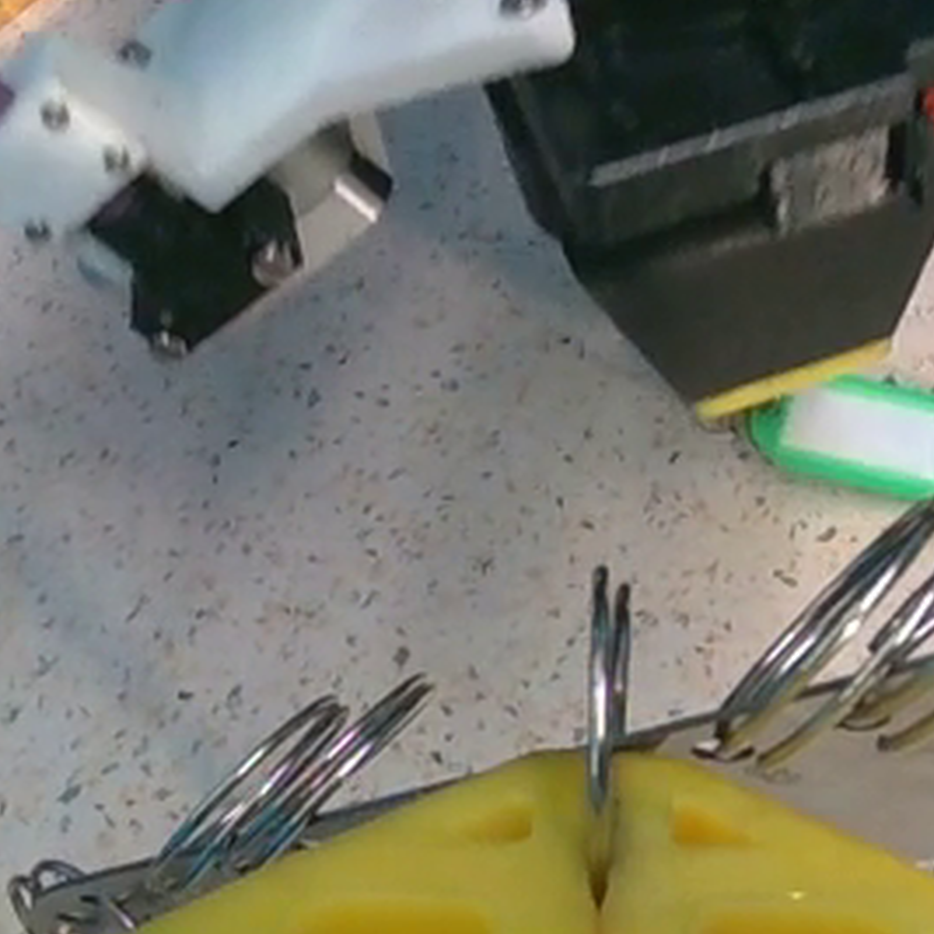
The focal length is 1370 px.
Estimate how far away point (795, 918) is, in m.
0.071
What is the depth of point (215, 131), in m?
0.170
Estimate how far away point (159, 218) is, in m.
0.176
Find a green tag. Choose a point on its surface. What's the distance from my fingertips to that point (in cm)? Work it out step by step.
Where the fingertips would meet: pixel (602, 837), depth ≈ 9.3 cm
Green tag: pixel (883, 439), depth ≈ 25.6 cm
Ahead = object depth − fingertip depth = 25.6 − 9.3 = 16.3 cm
Right of the fingertips ≈ 5.5 cm
Down from the fingertips ≈ -1.5 cm
Straight-line distance = √(ahead² + right² + down²) = √(16.3² + 5.5² + (-1.5)²) = 17.3 cm
